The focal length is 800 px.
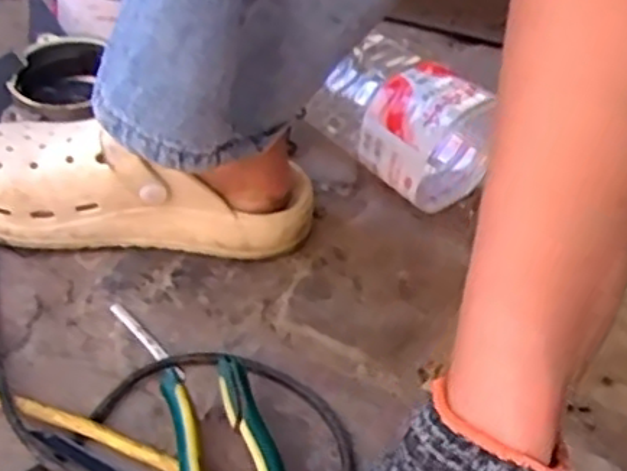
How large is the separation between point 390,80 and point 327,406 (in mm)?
253

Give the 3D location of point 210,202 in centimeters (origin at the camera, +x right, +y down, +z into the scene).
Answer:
(-7.0, -2.2, 54.0)

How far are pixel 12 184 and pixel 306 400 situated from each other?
24.1 centimetres

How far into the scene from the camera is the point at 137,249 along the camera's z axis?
0.56 m

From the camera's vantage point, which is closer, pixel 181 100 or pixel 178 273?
pixel 181 100

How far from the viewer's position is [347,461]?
0.47m

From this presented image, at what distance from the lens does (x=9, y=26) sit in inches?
29.65

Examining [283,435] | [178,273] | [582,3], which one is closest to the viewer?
[582,3]

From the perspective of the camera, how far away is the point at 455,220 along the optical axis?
2.114 feet

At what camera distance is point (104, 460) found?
17.58 inches

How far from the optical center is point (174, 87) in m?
0.38

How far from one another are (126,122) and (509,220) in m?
0.20

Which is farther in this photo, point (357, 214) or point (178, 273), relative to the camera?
point (357, 214)

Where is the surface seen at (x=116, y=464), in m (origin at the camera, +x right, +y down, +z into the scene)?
(-0.109, 0.126, 0.445)

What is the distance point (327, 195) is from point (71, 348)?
238mm

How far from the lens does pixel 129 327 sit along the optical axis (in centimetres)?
50.8

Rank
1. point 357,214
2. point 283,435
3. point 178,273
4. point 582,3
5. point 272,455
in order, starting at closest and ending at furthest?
point 582,3 < point 272,455 < point 283,435 < point 178,273 < point 357,214

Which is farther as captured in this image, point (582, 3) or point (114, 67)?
point (114, 67)

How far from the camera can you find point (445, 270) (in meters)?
0.59

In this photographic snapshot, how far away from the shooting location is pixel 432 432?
28.1 cm

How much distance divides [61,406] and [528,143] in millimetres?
309

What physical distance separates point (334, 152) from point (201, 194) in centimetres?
17.3

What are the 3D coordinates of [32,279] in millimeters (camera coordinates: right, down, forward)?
(-190, 30, 532)
